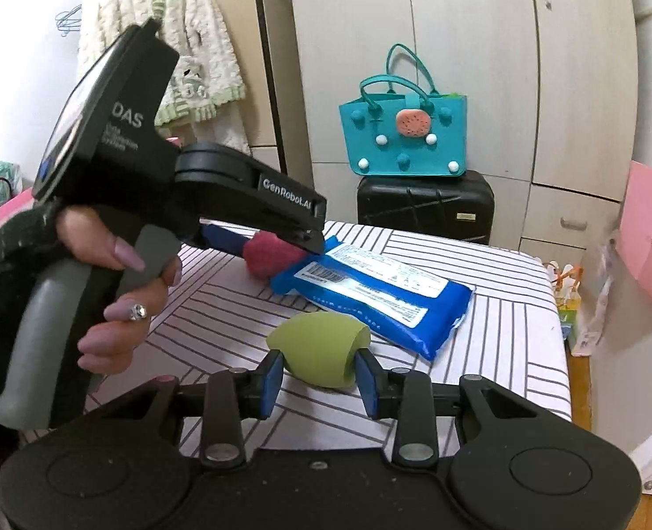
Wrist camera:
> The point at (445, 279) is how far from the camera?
approx. 23 cm
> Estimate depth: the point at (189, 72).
approx. 87 cm
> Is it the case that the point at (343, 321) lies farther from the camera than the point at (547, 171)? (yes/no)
no
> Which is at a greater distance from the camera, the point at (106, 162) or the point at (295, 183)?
the point at (295, 183)
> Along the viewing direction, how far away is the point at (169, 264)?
approx. 16 cm
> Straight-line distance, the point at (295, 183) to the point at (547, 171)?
approx. 94 cm
